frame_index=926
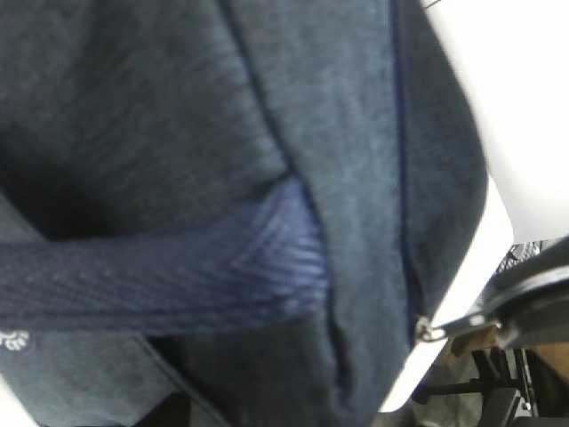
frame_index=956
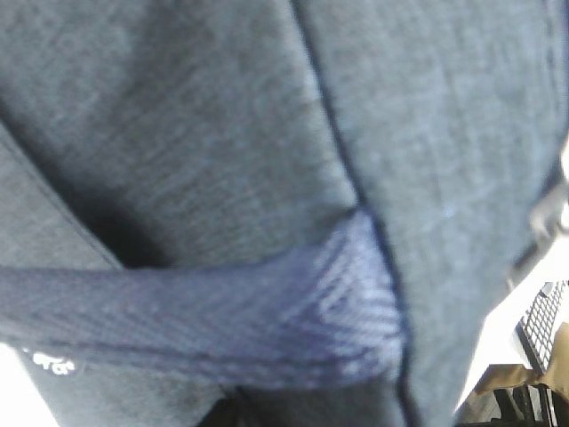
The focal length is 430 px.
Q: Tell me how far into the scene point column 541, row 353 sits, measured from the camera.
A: 25 in.
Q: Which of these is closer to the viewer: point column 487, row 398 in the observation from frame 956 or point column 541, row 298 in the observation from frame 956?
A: Point column 541, row 298 in the observation from frame 956.
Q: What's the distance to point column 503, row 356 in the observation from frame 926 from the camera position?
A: 38 in.
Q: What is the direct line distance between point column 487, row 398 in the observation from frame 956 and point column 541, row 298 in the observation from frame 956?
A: 18 in.
